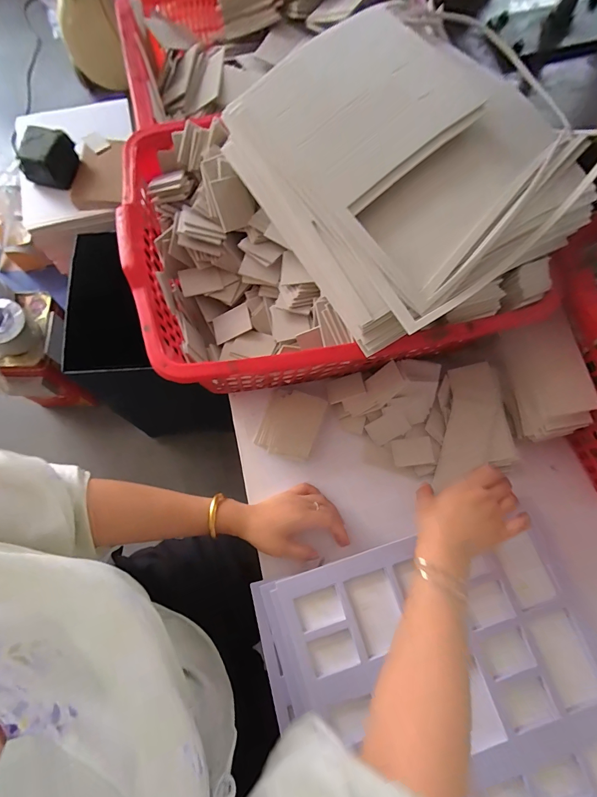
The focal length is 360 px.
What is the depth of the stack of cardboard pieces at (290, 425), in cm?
51.9
